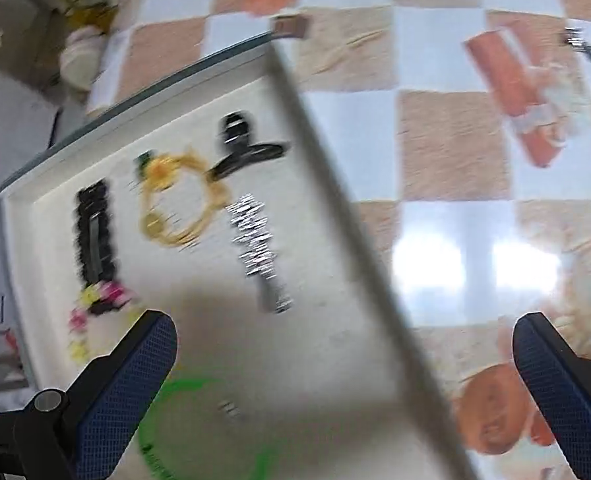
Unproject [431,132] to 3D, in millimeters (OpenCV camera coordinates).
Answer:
(76, -60, 213)

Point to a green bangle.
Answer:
(208, 447)

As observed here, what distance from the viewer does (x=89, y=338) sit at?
0.23 meters

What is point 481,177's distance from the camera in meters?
0.20

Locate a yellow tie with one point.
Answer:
[179,203]

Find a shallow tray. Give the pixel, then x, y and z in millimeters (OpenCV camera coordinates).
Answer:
(318, 275), at (12, 18, 209)

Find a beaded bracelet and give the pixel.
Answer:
(88, 309)

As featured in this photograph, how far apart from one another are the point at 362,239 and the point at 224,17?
0.18 metres

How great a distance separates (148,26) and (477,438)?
13.56 inches

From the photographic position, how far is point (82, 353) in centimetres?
22.0

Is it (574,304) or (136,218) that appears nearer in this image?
(574,304)

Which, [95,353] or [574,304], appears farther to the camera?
[95,353]

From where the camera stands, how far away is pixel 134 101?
212mm

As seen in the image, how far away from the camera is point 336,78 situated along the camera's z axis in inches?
8.98

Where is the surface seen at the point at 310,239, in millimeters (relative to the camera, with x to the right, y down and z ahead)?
(8, 0, 212)

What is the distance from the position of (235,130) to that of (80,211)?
0.12m

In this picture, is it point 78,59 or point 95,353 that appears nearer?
point 95,353

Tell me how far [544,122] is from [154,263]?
243mm

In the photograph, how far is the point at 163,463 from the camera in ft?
0.68

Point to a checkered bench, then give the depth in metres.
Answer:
(472, 157), 0.207 metres

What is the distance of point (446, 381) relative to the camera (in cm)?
19.4

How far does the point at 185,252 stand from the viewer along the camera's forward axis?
0.22 meters

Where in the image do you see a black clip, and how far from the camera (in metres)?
(96, 229), 0.227 metres
